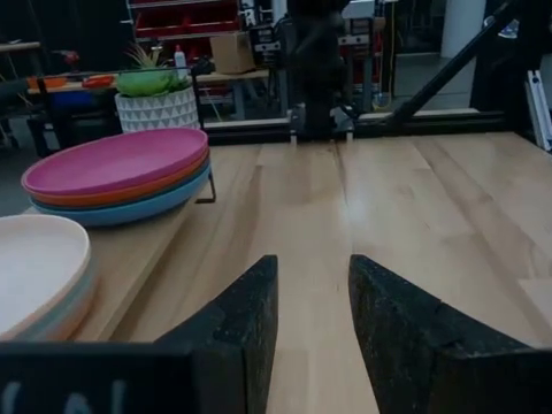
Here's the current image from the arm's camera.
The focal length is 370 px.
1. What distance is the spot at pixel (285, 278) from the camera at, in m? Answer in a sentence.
Relative to the camera, the spot at pixel (285, 278) sits at a depth of 0.363 meters.
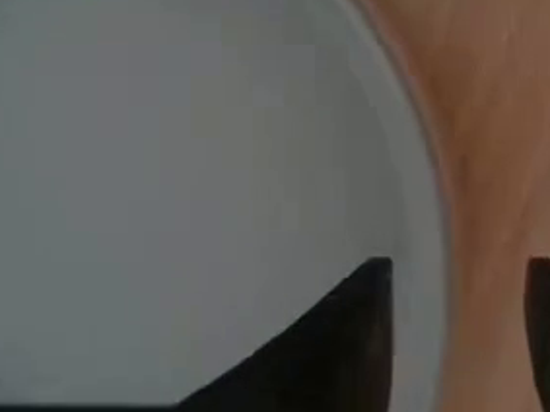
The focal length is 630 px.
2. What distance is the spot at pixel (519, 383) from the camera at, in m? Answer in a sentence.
Relative to the camera, the spot at pixel (519, 383) sits at a depth of 0.189 meters.
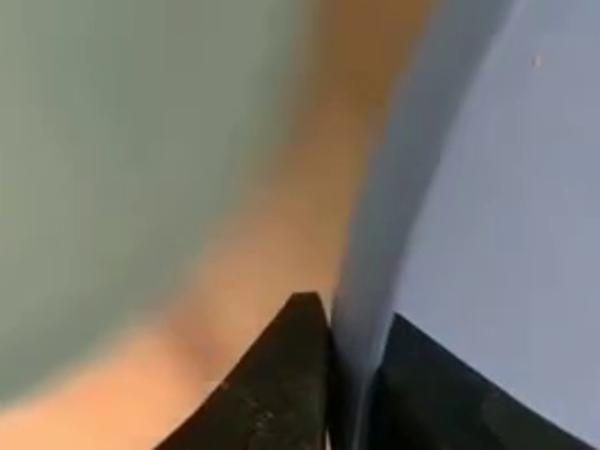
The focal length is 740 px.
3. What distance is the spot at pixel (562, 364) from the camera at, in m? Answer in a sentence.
Relative to the camera, the spot at pixel (562, 364) sits at a depth of 0.144 meters.
